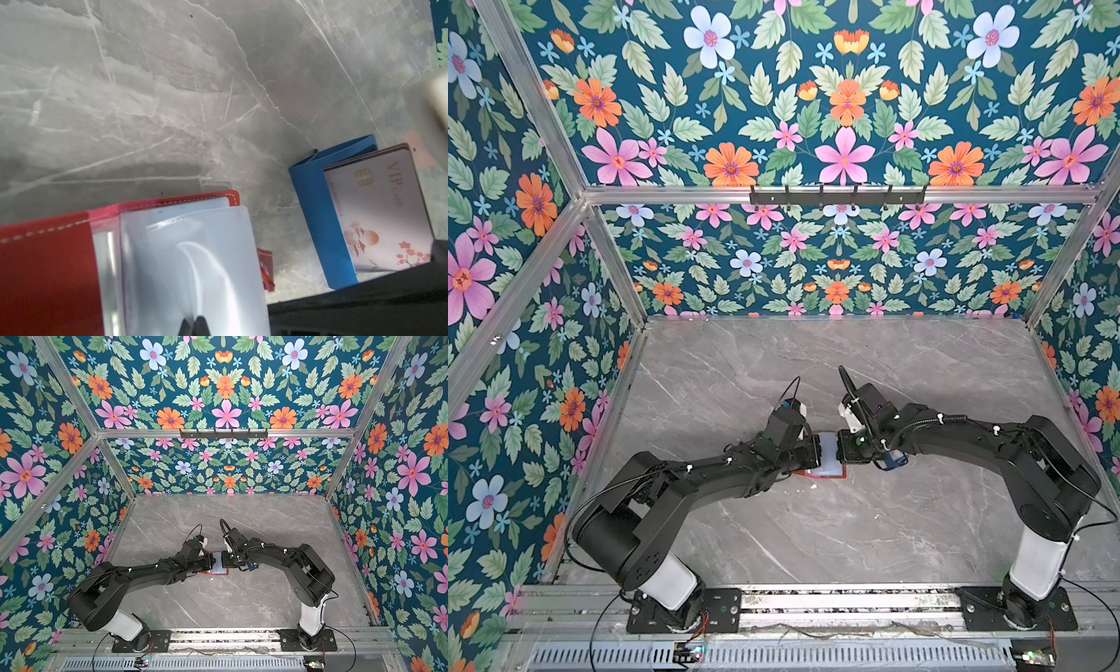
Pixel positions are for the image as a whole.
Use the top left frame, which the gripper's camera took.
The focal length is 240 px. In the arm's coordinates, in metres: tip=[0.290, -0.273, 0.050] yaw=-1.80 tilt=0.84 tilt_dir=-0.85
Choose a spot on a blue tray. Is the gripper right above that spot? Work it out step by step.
Blue tray: at (322, 213)
Spot straight below the gripper: (162, 305)
Offset right in the picture ≈ 0.126 m
Offset up in the picture ≈ 0.049 m
Picture right, in the arm's axes = (cos(yaw), sin(yaw)) = (cos(-1.80), sin(-1.80)) = (-0.227, -0.974)
Picture up, in the arm's axes = (-sin(yaw), cos(yaw)) = (0.974, -0.227)
Move = offset right × picture right + offset up × picture up = 0.126 × (-0.227, -0.974) + 0.049 × (0.974, -0.227) = (0.019, -0.134) m
Target = tip + move = (0.290, -0.273) + (0.019, -0.134) = (0.309, -0.407) m
Distance to move = √(0.019² + (-0.134)²) = 0.135 m
Lined up (within 0.02 m)? 0.135 ≥ 0.02, so no
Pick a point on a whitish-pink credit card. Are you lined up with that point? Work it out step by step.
Whitish-pink credit card: at (386, 213)
Spot straight below the gripper: (162, 305)
Offset right in the picture ≈ 0.152 m
Offset up in the picture ≈ 0.048 m
Picture right, in the arm's axes = (cos(yaw), sin(yaw)) = (cos(-1.80), sin(-1.80)) = (-0.227, -0.974)
Picture up, in the arm's axes = (-sin(yaw), cos(yaw)) = (0.974, -0.227)
Move = offset right × picture right + offset up × picture up = 0.152 × (-0.227, -0.974) + 0.048 × (0.974, -0.227) = (0.012, -0.159) m
Target = tip + move = (0.290, -0.273) + (0.012, -0.159) = (0.302, -0.432) m
Distance to move = √(0.012² + (-0.159)²) = 0.159 m
Lined up (within 0.02 m)? 0.159 ≥ 0.02, so no
